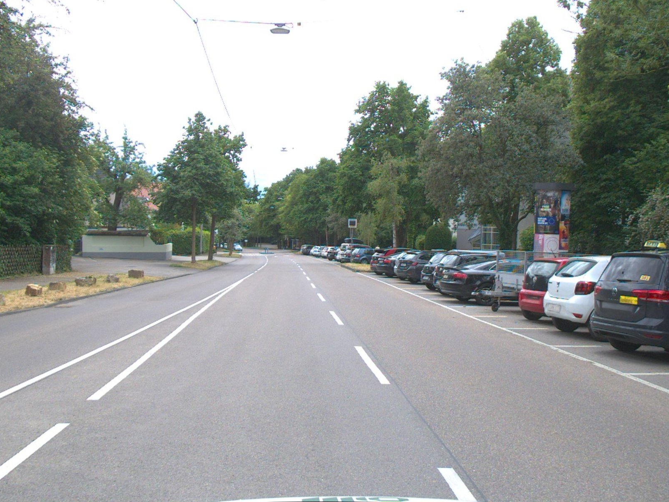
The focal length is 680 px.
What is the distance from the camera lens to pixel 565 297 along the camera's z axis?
13101 millimetres

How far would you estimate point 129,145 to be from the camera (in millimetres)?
54105

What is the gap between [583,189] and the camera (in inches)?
1299

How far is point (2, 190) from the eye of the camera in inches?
937

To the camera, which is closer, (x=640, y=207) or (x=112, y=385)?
(x=112, y=385)

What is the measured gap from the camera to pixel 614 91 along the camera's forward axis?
32.4 meters

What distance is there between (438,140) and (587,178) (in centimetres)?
983

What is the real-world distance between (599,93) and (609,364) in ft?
85.1

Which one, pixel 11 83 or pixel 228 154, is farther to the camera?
pixel 228 154

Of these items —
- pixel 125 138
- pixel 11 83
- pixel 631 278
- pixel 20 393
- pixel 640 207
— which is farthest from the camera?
pixel 125 138

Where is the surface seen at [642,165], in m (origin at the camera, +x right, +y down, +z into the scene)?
(13.71, -3.63, 30.38)

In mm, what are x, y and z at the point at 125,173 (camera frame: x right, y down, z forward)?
(-16772, -5940, 53758)

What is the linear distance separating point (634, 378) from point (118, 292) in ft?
57.6

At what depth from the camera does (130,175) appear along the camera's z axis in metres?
52.9

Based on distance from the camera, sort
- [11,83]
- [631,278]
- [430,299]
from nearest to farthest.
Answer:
[631,278]
[11,83]
[430,299]

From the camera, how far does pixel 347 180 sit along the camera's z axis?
55186mm

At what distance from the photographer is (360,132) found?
195 ft

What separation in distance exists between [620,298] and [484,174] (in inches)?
883

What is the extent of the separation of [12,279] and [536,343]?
19375mm

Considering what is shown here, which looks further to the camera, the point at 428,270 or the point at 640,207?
the point at 640,207

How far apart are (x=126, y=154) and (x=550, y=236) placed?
1472 inches

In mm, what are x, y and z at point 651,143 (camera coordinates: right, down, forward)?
(14703, -4775, 31668)

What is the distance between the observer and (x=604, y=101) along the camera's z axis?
3177 cm
